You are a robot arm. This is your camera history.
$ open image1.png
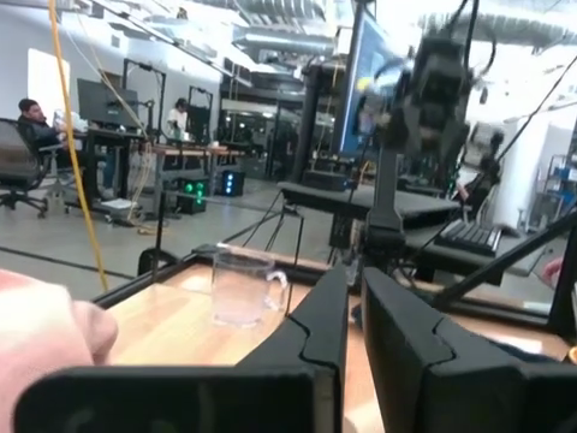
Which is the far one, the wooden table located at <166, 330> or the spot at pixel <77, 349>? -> the wooden table located at <166, 330>
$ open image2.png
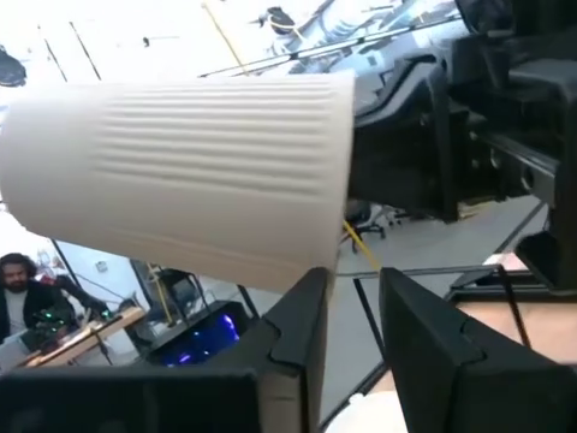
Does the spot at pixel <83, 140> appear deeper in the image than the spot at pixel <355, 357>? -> no
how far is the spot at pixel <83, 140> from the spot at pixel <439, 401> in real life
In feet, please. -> 0.4 feet
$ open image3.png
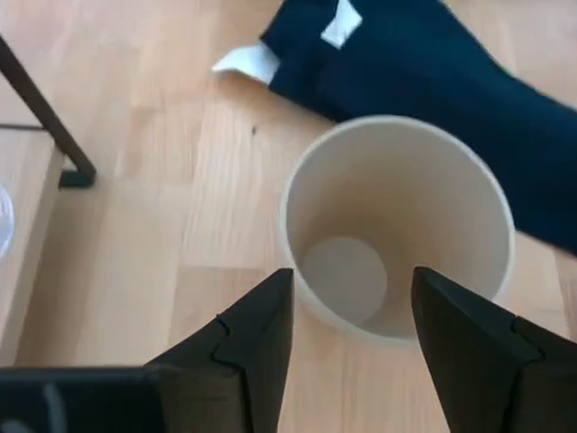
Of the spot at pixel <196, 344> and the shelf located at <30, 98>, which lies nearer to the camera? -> the spot at pixel <196, 344>
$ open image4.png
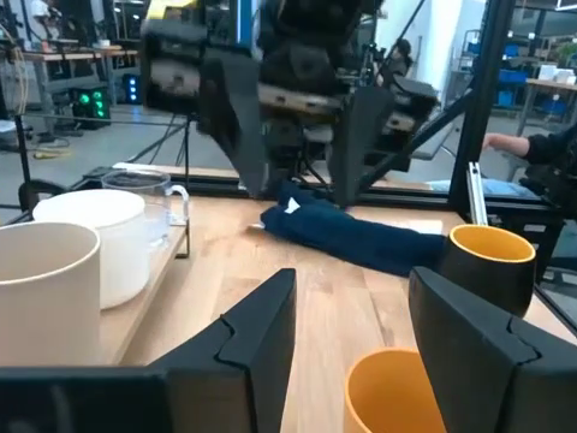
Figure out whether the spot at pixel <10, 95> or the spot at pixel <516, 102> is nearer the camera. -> the spot at pixel <10, 95>
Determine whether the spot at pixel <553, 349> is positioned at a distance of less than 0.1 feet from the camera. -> no
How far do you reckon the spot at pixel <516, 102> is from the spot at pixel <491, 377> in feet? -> 19.6 feet
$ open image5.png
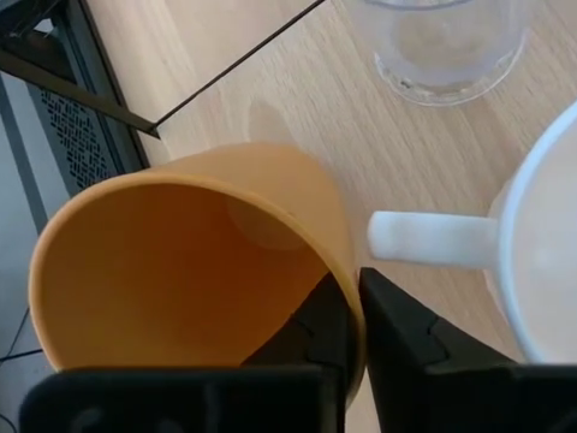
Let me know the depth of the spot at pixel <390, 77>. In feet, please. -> 0.6 feet
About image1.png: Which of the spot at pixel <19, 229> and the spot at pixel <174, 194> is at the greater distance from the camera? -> the spot at pixel <174, 194>
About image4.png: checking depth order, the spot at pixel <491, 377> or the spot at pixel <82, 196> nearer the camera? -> the spot at pixel <491, 377>
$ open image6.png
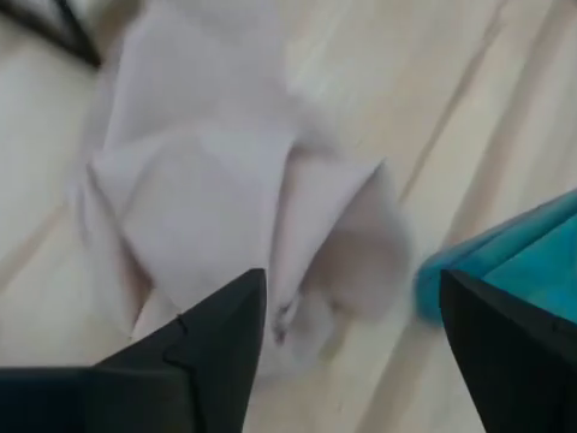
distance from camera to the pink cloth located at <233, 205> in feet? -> 0.6 feet
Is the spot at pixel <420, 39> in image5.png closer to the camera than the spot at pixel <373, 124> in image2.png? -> no
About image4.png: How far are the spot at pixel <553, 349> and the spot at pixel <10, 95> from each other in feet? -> 17.2 feet
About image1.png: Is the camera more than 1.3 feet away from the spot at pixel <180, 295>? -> yes
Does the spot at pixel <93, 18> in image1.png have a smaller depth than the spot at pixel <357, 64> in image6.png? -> no
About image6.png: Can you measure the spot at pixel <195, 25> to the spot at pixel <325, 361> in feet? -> 0.9 feet
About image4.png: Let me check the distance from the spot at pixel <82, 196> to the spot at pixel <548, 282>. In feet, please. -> 5.7 feet
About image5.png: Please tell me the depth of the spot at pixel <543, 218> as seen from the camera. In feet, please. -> 0.2 feet
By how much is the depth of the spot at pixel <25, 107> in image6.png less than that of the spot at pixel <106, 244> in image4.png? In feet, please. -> 0.2 feet
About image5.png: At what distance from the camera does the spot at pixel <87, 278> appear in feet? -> 0.4 feet
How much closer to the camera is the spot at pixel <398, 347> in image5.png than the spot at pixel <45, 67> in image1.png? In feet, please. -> 17.8 feet
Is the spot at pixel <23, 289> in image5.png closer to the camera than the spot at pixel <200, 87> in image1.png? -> yes
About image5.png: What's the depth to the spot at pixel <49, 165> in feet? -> 5.4 feet
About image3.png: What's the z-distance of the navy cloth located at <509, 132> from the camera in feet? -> 0.8 feet
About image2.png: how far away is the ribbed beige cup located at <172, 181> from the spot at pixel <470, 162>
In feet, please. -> 0.3 feet
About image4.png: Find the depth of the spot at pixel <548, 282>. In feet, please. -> 5.0 feet
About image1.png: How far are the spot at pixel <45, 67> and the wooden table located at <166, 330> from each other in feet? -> 20.7 feet
